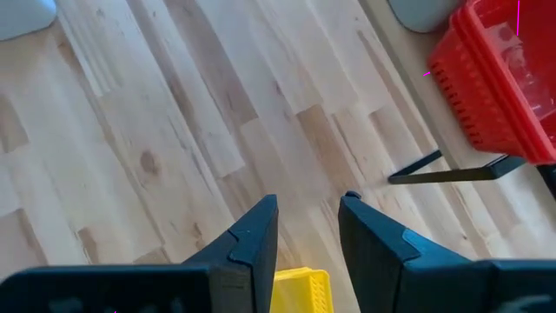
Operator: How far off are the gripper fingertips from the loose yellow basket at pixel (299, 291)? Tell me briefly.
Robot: Approximately 26.5 cm.
